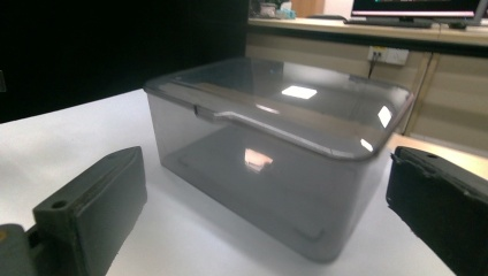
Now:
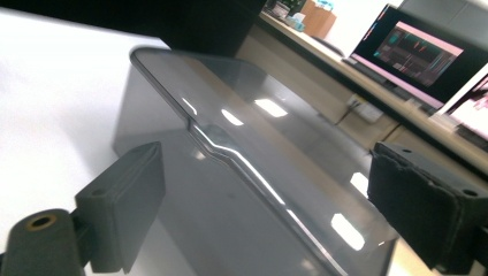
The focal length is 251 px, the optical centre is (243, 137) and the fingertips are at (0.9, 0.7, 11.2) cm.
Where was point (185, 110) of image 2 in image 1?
[191, 103]
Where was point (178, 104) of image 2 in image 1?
[184, 101]
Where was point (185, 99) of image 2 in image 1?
[190, 96]
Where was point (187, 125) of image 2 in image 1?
[195, 112]
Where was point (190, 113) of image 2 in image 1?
[195, 103]
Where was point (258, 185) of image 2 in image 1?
[261, 128]
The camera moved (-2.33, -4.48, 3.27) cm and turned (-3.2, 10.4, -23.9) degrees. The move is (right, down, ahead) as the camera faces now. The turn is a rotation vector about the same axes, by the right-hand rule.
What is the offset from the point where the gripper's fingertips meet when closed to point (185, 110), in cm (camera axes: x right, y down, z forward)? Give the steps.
Match in image 1: (191, 103)
Lens distortion: small
With the camera's turn undone = (191, 103) rotated by (3.2, -10.4, 23.9) degrees = (164, 58)
Shift in y = 58 - 110 = -52 px
Pixels from centre = 58 - 137 = -79 px
Depth = (focal length · move down - pixels from centre · move ahead) / shift = (251 · (-4.48) - (-79) · 3.27) / (-52) = (-1124.48 - (-258.33)) / (-52) = -866.15 / (-52) = 16.7 cm
Right of the camera = (x - centre x) · depth / focal length = (185 - 243) · 16.7 / 251 = -3.9 cm
Down from the camera = (y - centre y) · depth / focal length = (110 - 137) · 16.7 / 251 = -1.8 cm
Offset = (right, down, depth) - fingertips = (-3.9, -1.8, 16.7) - (0.9, 0.7, 11.2) = (-4.8, -2.5, 5.5) cm
If I closed now, would that point be between the fingertips? no
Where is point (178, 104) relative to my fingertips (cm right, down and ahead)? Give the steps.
Match in image 1: (184, 101)
Lens distortion: small
With the camera's turn undone = (184, 101) rotated by (3.2, -10.4, 23.9) degrees = (158, 52)
Shift in y = 52 - 104 = -52 px
Pixels from centre = 52 - 137 = -85 px
Depth = (focal length · move down - pixels from centre · move ahead) / shift = (251 · (-4.48) - (-85) · 3.27) / (-52) = (-1124.48 - (-277.95)) / (-52) = -846.53 / (-52) = 16.3 cm
Right of the camera = (x - centre x) · depth / focal length = (178 - 243) · 16.3 / 251 = -4.2 cm
Down from the camera = (y - centre y) · depth / focal length = (104 - 137) · 16.3 / 251 = -2.1 cm
Offset = (right, down, depth) - fingertips = (-4.2, -2.1, 16.3) - (0.9, 0.7, 11.2) = (-5.1, -2.8, 5.1) cm
If I closed now, would that point be between the fingertips? no
